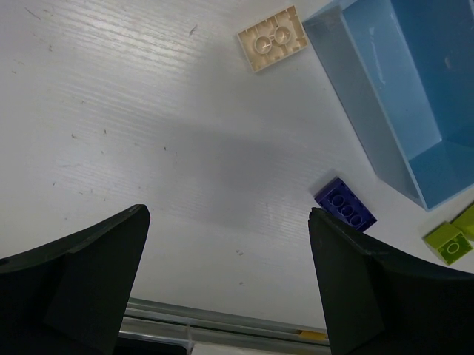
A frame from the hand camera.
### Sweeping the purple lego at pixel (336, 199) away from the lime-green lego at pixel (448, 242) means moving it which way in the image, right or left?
left

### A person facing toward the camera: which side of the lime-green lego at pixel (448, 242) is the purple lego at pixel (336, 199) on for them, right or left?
right

